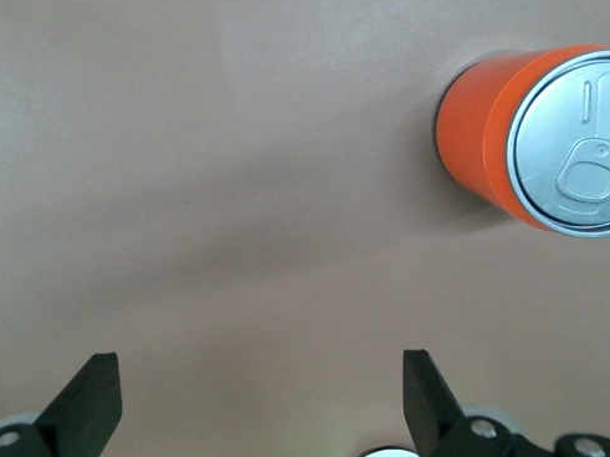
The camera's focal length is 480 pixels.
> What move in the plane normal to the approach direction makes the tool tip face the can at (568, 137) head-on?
9.9 inches to the right, then 2.8 inches up
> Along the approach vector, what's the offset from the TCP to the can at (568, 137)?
about 10.1 inches
